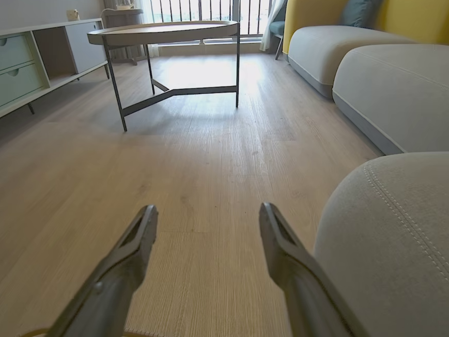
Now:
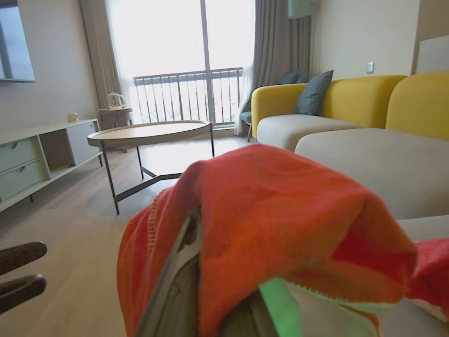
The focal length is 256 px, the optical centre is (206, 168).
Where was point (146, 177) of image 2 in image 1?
[157, 91]
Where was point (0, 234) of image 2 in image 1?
[0, 145]
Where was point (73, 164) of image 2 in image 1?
[75, 72]
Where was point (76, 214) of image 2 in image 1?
[80, 127]
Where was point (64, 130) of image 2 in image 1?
[63, 28]
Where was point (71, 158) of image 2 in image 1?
[72, 66]
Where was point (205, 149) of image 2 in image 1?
[226, 64]
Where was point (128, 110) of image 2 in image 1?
[138, 12]
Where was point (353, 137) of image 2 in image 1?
[422, 51]
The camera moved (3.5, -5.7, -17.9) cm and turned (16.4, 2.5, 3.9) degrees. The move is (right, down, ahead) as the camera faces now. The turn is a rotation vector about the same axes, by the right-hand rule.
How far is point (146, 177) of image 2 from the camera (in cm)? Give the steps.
In image 1: (157, 91)
Lens distortion: small
Without the rotation = (157, 91) rotated by (-16.4, -2.5, -3.9) degrees = (145, 170)
Shift in y = 170 - 177 = -7 px, too small to triangulate
Depth by eye ≈ 218.6 cm
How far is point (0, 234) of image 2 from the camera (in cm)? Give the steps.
In image 1: (0, 145)
Lens distortion: too large to triangulate
Depth by eye ≈ 144.3 cm
